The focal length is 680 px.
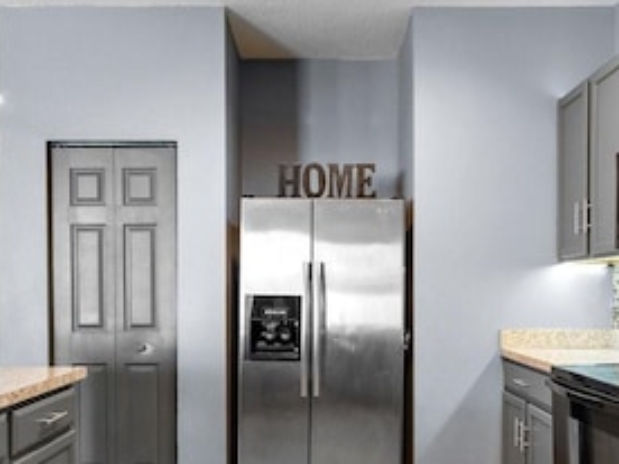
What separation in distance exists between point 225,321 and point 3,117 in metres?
1.69

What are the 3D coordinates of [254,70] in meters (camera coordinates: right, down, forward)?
(-0.37, -1.10, 4.85)

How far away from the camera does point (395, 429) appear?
12.1ft

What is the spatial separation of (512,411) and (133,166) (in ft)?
8.18

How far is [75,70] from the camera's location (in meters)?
3.98

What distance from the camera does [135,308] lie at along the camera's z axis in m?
3.92

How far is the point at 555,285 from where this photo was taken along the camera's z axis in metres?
3.74

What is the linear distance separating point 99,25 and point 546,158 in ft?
8.55

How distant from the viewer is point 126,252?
3.96 meters

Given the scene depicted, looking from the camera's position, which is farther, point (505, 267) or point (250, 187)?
point (250, 187)

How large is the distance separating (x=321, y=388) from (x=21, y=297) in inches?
69.1

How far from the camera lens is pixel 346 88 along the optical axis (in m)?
4.79

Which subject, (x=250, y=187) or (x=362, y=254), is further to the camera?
(x=250, y=187)

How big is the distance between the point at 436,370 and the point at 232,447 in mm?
1281

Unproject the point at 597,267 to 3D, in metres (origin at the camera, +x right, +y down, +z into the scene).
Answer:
(1.61, 0.21, 3.75)

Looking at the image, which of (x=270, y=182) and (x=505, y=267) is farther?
(x=270, y=182)

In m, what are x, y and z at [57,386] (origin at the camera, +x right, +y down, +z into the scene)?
(-0.91, 0.56, 2.48)

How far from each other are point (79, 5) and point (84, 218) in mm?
1188

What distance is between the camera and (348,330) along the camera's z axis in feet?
12.3

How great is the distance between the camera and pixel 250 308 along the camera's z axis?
3.75m

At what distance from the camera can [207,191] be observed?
3891mm
